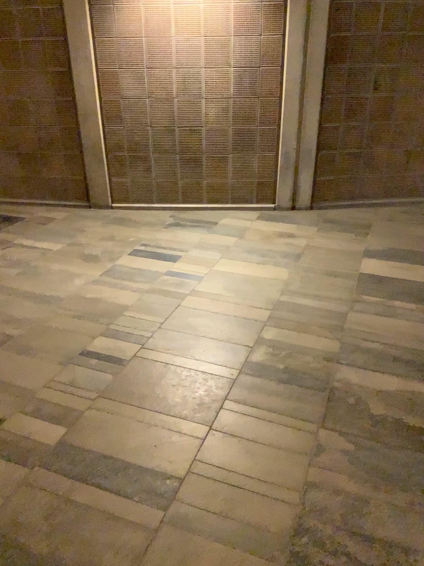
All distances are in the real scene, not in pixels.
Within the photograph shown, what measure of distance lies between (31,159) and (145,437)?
11.9 ft

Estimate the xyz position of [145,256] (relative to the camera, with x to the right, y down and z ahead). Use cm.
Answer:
(-53, -17, 382)

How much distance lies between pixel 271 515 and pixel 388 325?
1539 millimetres

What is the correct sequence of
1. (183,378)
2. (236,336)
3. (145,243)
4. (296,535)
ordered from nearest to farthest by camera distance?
(296,535) → (183,378) → (236,336) → (145,243)

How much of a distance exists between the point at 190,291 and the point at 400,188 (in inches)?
109

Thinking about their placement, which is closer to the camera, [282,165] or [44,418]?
[44,418]

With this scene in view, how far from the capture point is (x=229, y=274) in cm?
351

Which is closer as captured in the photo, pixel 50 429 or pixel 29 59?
pixel 50 429

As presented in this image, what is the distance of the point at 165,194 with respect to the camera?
15.8 ft

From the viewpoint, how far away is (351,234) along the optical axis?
4.20 m

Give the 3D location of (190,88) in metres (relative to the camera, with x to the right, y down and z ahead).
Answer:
(-0.19, -1.73, 4.32)

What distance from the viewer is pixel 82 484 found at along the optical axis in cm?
186

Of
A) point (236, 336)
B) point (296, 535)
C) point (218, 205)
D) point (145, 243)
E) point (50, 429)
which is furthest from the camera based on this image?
point (218, 205)

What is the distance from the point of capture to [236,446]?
2018mm

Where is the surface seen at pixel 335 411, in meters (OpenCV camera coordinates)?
(0.58, 0.63, 2.20)

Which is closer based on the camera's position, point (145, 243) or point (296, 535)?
point (296, 535)

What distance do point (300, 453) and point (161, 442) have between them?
0.60 metres

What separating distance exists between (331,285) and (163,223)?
182 cm

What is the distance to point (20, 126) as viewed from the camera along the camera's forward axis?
460 cm

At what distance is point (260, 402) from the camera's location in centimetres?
227

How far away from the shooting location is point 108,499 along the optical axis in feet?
5.87

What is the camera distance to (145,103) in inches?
173

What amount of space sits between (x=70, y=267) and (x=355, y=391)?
2.33 m
